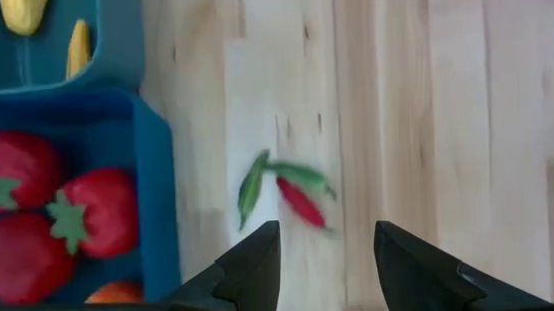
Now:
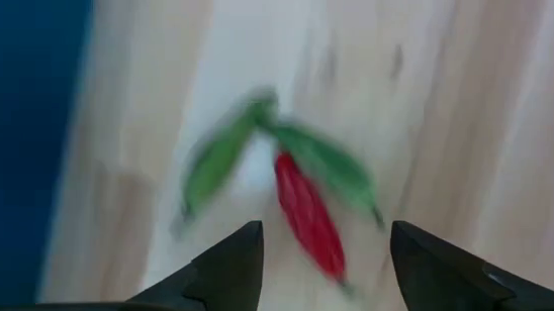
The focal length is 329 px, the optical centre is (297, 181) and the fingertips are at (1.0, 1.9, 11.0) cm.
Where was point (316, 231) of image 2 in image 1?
[306, 208]
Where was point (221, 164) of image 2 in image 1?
[253, 190]
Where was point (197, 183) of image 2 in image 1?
[244, 203]
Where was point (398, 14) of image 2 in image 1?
[313, 98]
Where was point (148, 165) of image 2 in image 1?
[216, 202]
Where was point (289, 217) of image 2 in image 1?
[291, 205]
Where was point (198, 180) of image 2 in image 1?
[244, 201]
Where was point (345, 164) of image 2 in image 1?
[309, 173]
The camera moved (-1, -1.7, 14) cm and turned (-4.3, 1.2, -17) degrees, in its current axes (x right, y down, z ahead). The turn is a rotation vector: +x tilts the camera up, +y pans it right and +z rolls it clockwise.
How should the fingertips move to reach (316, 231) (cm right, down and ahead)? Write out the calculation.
Same point in image 1: (306, 208)
Lens distortion: small
With the camera's turn undone = (306, 208) rotated by (4.3, -1.2, 17) degrees = (295, 184)
Disparity in y = 184 - 231 = -47 px
Pixels from centre = 184 - 181 = 3 px
Depth = (focal length · move down - pixels from centre · move ahead) / disparity = (329 · (-1.7) - 3 · 14) / (-47) = (-559.3 - 42) / (-47) = -601.3 / (-47) = 12.8 cm
Right of the camera = (x - centre x) · depth / focal length = (316 - 297) · 12.8 / 329 = 0.7 cm
Down from the camera = (y - centre y) · depth / focal length = (231 - 181) · 12.8 / 329 = 1.9 cm
Offset = (right, down, depth) - fingertips = (0.7, 1.9, 12.8) - (1.0, 1.9, 11.0) = (-0.3, 0.0, 1.8) cm
Between the fingers? no
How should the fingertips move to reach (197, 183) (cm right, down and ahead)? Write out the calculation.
Same point in image 1: (244, 203)
Lens distortion: small
With the camera's turn undone = (244, 203) rotated by (4.3, -1.2, 17) degrees = (237, 161)
Disparity in x = 237 - 197 = 40 px
Pixels from centre = 237 - 297 = -60 px
Depth = (focal length · move right - pixels from centre · move ahead) / disparity = (329 · (-1) - (-60) · 14) / 40 = (-329 - (-840)) / 40 = 511 / 40 = 12.8 cm
Right of the camera = (x - centre x) · depth / focal length = (197 - 297) · 12.8 / 329 = -3.9 cm
Down from the camera = (y - centre y) · depth / focal length = (183 - 181) · 12.8 / 329 = 0.1 cm
Offset = (right, down, depth) - fingertips = (-3.9, 0.1, 12.8) - (1.0, 1.9, 11.0) = (-4.9, -1.8, 1.8) cm
Between the fingers? no
